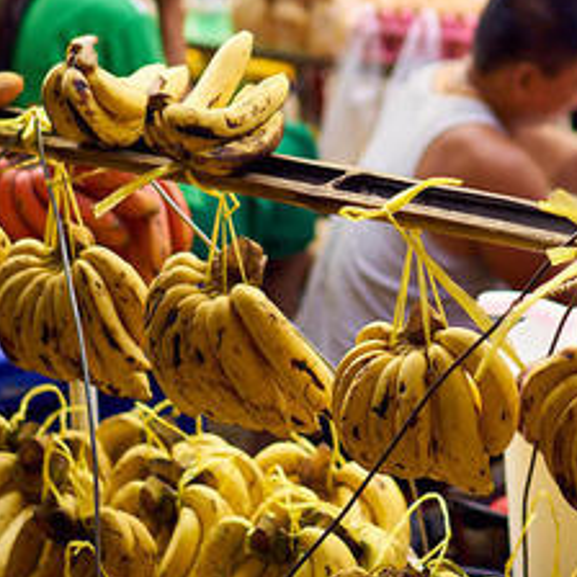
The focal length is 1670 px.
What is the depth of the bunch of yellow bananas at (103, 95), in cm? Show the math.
Edge pixels: (62, 61), (182, 97)
Actual size ≈ 14.7 cm
Apparent size = sqrt((182 - 62)^2 + (97 - 61)^2) = 125 px
Depth = focal length * actual size / apparent size = 1670 * 14.7 / 125 = 196.4 cm
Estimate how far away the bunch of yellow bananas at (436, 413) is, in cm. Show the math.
Edge pixels: (331, 401), (519, 401)
Actual size ≈ 19.7 cm
Apparent size = 519 - 331 = 188 px
Depth = focal length * actual size / apparent size = 1670 * 19.7 / 188 = 175.0 cm
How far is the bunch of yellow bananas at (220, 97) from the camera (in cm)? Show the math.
Edge pixels: (162, 154), (286, 70)
Actual size ≈ 17.3 cm
Apparent size = sqrt((286 - 162)^2 + (154 - 70)^2) = 150 px
Depth = focal length * actual size / apparent size = 1670 * 17.3 / 150 = 192.6 cm
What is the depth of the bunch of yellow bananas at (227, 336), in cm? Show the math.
Edge pixels: (240, 238), (240, 428)
Actual size ≈ 21.9 cm
Apparent size = 428 - 238 = 190 px
Depth = focal length * actual size / apparent size = 1670 * 21.9 / 190 = 192.5 cm
